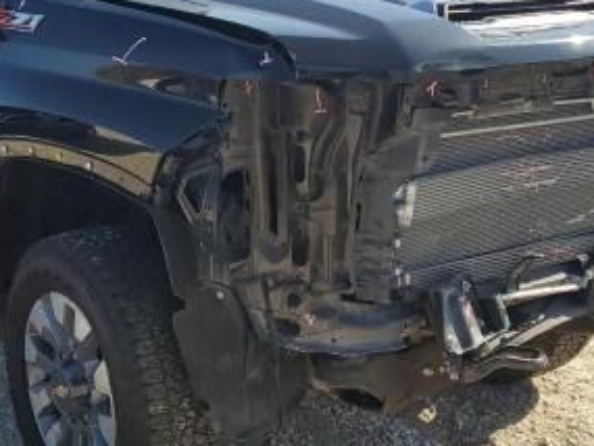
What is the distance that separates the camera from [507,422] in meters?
4.03

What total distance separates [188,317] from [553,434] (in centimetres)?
174

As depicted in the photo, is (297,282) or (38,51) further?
(38,51)

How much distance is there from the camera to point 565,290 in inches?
125

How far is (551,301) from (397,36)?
3.43 feet

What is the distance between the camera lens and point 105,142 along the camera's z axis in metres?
2.90

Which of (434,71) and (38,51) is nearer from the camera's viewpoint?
(434,71)

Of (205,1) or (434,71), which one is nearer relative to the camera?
(434,71)

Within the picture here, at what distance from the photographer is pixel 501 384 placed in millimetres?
4281

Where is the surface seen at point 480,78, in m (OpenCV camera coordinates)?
(0.45, -0.36, 2.69)

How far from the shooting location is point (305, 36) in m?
2.55

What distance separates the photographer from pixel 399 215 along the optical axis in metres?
2.68

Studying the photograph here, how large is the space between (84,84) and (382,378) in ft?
3.79

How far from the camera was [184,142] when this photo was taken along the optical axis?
2.68 meters

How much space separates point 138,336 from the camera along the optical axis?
290 cm

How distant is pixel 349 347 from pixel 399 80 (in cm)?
68

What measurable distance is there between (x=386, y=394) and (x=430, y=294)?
0.95 ft

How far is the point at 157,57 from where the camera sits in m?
2.78

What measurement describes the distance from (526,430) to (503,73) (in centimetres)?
170

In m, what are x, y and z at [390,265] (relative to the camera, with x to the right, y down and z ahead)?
(0.23, 0.11, 2.71)

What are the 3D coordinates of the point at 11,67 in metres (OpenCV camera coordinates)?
(-0.89, -0.48, 3.26)
